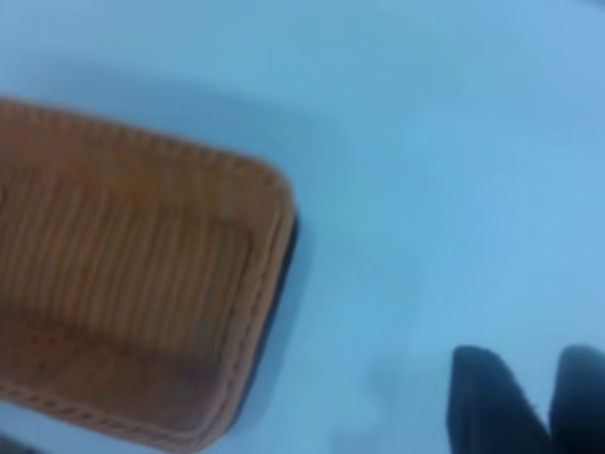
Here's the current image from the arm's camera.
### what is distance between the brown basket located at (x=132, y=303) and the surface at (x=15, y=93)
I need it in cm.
19.5 centimeters

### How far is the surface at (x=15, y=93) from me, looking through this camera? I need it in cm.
46.8 centimeters

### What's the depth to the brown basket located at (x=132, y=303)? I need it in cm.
45.0 centimeters

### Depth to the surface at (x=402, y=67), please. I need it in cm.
44.9 centimeters

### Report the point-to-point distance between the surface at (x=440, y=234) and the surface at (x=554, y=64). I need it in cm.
15.9 centimeters

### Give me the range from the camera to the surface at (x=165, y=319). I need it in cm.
44.7 centimeters

